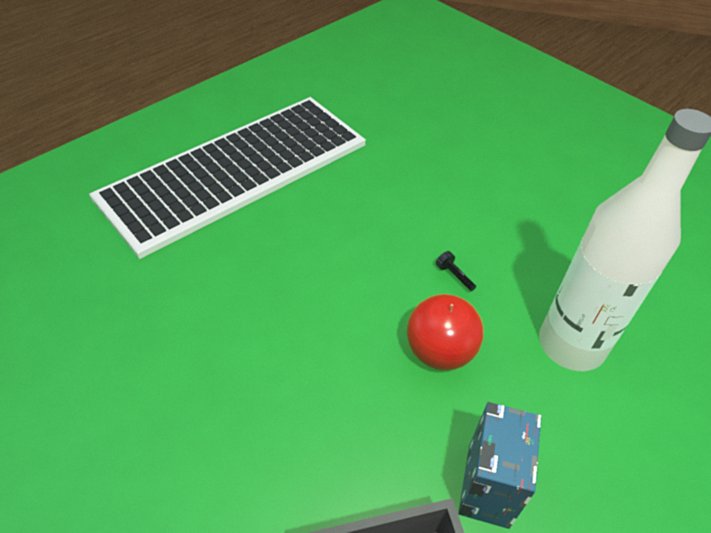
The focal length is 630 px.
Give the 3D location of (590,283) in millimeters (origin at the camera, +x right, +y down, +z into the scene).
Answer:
(221, 16, 588)

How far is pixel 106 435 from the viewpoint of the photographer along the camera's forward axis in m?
0.608

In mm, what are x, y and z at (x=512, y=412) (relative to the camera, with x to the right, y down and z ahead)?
(136, 127, 543)

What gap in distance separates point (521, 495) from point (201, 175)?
1.836 feet

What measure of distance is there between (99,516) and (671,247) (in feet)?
1.820

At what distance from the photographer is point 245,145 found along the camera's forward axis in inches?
34.51

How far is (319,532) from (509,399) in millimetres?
256

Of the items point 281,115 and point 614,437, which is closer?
point 614,437

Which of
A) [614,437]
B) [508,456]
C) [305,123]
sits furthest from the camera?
[305,123]

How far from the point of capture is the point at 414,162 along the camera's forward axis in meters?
0.895

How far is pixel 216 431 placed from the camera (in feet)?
2.022

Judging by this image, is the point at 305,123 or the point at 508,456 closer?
the point at 508,456

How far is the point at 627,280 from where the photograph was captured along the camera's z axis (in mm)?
563

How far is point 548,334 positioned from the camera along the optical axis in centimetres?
67.8

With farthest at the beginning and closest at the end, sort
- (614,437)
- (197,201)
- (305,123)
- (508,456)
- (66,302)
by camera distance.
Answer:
(305,123) > (197,201) > (66,302) > (614,437) > (508,456)

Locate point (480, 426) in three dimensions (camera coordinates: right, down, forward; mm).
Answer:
(111, 143, 559)

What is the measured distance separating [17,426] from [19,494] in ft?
0.229

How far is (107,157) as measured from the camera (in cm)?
87.2

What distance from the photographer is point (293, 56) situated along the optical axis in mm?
1061

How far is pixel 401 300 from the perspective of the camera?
28.81 inches

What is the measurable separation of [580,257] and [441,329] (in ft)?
0.490

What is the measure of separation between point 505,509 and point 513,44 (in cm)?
85.0

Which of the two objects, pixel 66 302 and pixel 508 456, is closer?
pixel 508 456
